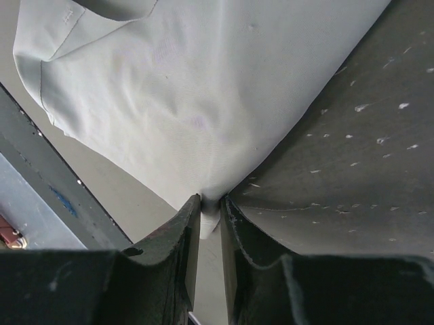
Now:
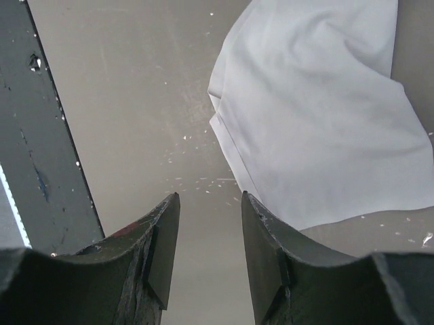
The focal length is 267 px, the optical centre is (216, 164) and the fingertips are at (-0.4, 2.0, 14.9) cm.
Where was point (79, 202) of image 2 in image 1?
[101, 218]
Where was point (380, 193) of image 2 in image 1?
out of view
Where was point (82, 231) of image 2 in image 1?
[116, 243]
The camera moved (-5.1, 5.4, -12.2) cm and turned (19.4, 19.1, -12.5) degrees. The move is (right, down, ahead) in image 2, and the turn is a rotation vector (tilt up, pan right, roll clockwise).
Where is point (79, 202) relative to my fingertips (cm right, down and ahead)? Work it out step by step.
In image 1: (101, 218)
Lens distortion: small
With the camera's turn undone = (101, 218) rotated by (-19.4, -19.1, 12.5) degrees = (-85, 302)
Parallax in x = -85 − 79 = -164 px
Pixels from centre = -85 − 216 = -301 px
Depth = (focal length × move right − pixels from centre × move ahead) / parallax = (267 × (-5.1) − (-301) × (-12.2)) / (-164) = (-1361.7 − 3672.2) / (-164) = -5033.9 / (-164) = 30.7 cm
Right of the camera ≈ -16.0 cm
Down from the camera ≈ 4.3 cm
From the fingertips = (right, down, depth) − fingertips = (-16.0, 4.3, 30.7) − (-0.4, 2.0, 14.9) = (-15.6, 2.3, 15.8) cm
Would closing now pinch that exact spot? no
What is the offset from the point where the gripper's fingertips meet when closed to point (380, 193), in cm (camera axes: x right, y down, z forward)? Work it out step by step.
In image 1: out of view, so can't triangulate
Depth by eye ≈ 21.3 cm
Right of the camera ≈ 13.3 cm
Down from the camera ≈ 2.4 cm
From the fingertips = (right, down, depth) − fingertips = (13.3, 2.4, 21.3) − (-0.4, 2.0, 14.9) = (13.7, 0.4, 6.4) cm
Would closing now pinch that exact spot? no
